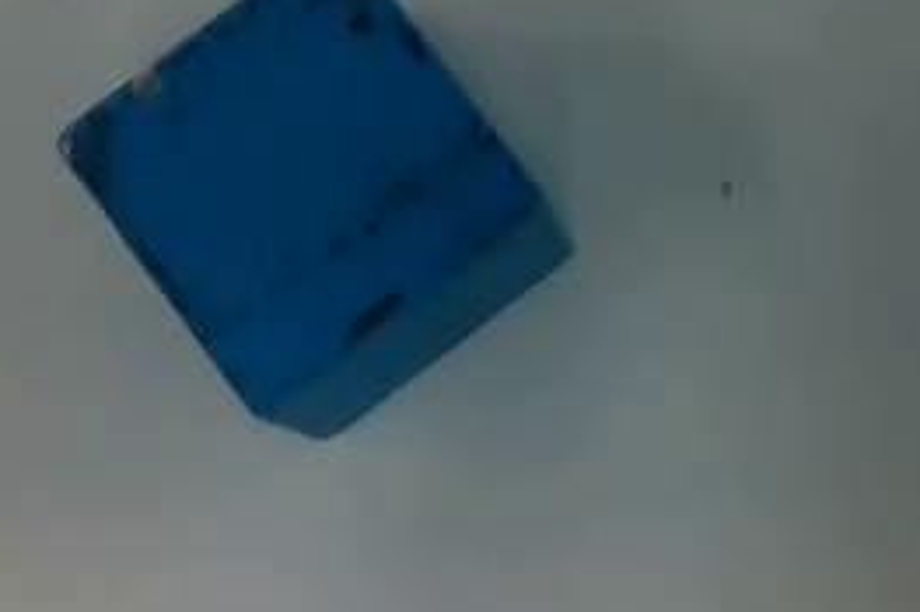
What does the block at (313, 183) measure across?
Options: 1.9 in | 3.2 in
1.9 in
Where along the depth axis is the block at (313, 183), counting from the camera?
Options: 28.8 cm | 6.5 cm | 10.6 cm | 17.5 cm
28.8 cm
